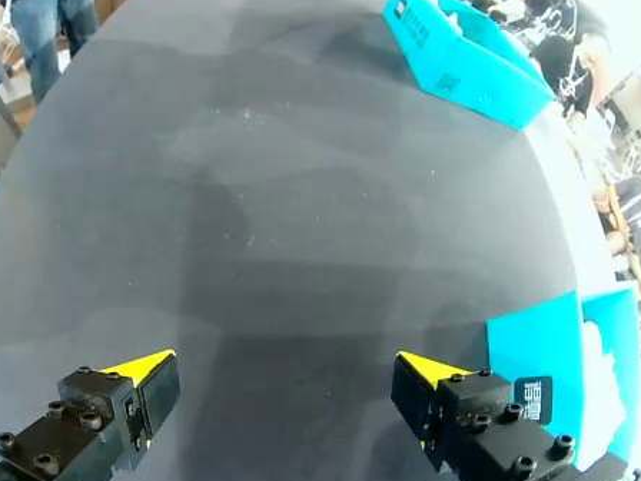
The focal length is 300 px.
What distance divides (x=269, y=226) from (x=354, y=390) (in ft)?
0.60

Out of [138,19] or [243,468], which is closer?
[243,468]

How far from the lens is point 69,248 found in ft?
0.75

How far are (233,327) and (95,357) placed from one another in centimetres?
13.8

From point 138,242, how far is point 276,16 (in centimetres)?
52.9

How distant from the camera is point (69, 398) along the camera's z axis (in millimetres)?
53

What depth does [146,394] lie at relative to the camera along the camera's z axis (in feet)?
0.25

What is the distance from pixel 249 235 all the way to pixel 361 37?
507 millimetres

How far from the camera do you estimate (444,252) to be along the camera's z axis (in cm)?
35.3

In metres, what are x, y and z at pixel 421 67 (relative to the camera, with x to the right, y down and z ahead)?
(0.201, -0.327, 0.486)

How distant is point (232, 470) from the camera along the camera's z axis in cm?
20.0

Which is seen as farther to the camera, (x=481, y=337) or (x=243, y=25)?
(x=243, y=25)

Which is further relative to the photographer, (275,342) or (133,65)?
(133,65)

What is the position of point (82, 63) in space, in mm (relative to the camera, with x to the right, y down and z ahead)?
(-392, -310, 323)

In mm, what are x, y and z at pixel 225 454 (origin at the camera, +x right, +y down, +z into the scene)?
(-78, 188, 205)

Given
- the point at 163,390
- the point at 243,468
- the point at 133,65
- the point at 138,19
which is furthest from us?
the point at 138,19

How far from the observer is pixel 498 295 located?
35.5 cm

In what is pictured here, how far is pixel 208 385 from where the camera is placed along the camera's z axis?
226mm

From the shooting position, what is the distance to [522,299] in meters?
0.37

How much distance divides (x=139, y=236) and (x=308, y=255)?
0.17 meters

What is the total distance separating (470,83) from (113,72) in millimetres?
615

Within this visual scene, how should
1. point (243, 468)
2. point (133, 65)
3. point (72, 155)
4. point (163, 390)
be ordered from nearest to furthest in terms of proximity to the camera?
point (163, 390)
point (243, 468)
point (72, 155)
point (133, 65)

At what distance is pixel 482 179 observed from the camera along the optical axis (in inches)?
17.24
